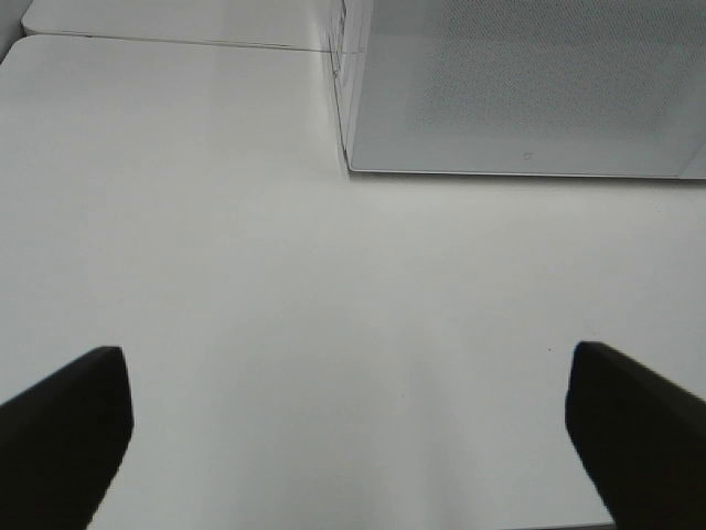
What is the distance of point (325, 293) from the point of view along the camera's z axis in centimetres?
43.7

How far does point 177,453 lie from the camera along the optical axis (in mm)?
344

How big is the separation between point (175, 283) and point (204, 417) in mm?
114

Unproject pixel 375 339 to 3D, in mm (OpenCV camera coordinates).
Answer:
(19, 75, 414)

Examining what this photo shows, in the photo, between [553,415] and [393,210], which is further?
[393,210]

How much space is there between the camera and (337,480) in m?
0.344

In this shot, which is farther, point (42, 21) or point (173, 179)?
point (42, 21)

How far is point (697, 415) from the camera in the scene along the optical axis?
8.7 centimetres

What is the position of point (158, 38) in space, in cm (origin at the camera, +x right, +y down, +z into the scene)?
(-23.0, -24.2, 65.4)

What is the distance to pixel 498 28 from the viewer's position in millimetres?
415

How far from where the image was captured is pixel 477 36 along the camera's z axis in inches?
16.50

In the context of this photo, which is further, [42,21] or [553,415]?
[42,21]

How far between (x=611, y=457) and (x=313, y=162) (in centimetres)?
45.8

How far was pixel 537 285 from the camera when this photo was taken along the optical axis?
1.526ft

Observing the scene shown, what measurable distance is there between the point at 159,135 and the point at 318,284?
236 millimetres

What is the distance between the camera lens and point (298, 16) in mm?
728

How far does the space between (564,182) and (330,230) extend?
0.253 meters

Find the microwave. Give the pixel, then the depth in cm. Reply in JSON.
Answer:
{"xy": [520, 88], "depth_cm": 45.9}
